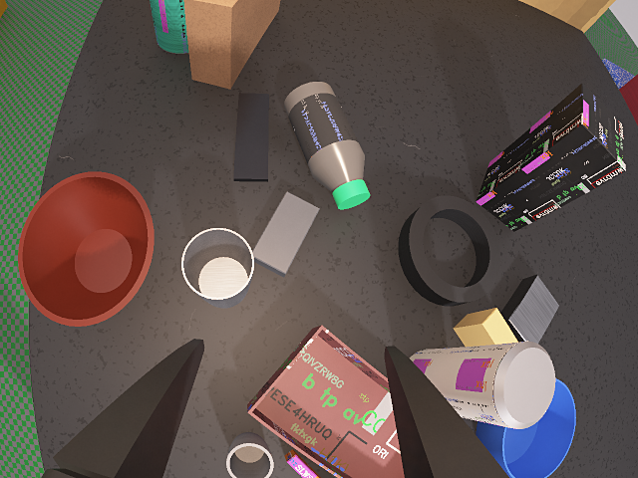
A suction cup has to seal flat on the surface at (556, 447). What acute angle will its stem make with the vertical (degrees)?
83
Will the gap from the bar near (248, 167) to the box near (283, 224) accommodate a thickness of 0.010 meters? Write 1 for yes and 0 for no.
1
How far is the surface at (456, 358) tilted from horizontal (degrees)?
90
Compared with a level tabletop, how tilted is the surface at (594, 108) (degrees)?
0
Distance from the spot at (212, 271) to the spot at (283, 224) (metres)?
0.070
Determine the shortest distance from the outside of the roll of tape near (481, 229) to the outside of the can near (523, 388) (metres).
0.043
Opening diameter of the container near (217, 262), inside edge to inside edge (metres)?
0.044
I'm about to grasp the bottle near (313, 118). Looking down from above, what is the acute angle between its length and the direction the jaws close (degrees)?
68
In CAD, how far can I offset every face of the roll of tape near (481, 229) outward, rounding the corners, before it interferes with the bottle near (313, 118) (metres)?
0.044
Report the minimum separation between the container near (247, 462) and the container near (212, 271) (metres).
0.099
